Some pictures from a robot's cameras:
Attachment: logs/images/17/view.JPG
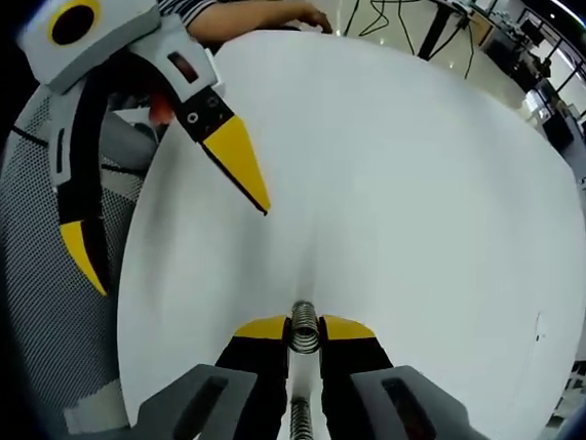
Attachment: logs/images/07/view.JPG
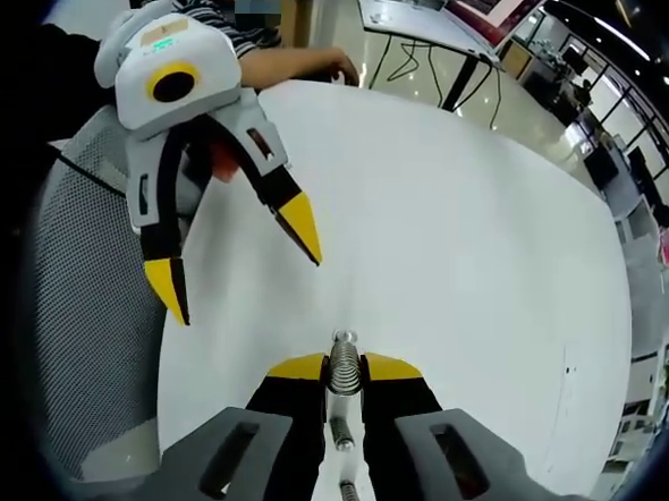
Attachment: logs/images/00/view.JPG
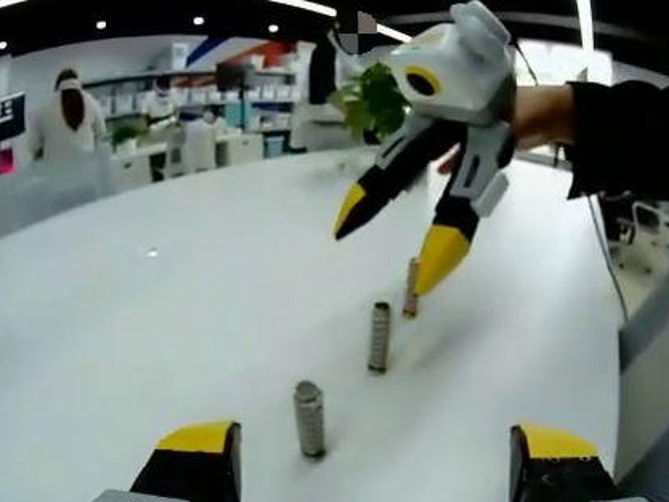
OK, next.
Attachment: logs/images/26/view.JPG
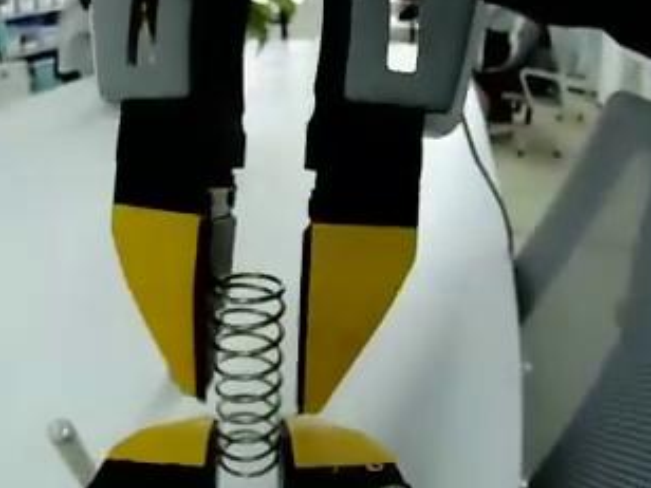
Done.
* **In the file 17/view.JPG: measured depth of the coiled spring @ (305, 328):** 103 millimetres
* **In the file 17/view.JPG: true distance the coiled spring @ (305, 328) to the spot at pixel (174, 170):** 186 millimetres
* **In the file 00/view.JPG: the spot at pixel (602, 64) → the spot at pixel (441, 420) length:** 5136 millimetres
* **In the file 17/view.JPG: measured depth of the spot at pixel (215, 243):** 172 millimetres
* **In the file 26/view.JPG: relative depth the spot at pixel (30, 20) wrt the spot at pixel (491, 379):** 3002 millimetres
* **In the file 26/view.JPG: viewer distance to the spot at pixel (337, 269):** 83 millimetres
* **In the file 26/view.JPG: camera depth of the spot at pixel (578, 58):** 3602 millimetres
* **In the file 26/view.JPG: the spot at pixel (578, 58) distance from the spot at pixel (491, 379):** 4520 millimetres
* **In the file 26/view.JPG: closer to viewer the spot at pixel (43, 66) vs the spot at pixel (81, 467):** the spot at pixel (81, 467)
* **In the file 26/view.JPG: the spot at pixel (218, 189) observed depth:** 90 millimetres
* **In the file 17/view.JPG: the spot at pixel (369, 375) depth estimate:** 50 millimetres
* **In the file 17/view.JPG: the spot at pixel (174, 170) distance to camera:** 192 millimetres
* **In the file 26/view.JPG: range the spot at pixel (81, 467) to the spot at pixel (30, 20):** 4703 millimetres
